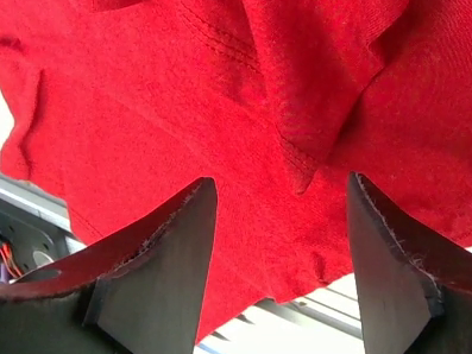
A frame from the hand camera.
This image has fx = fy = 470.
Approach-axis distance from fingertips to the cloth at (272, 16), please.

Roughly 4 centimeters ahead of the tips.

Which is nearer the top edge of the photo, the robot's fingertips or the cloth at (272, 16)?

The cloth at (272, 16) is nearer the top of the photo than the robot's fingertips.

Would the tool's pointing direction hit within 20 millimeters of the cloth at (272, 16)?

No.

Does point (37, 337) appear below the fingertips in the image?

Yes.

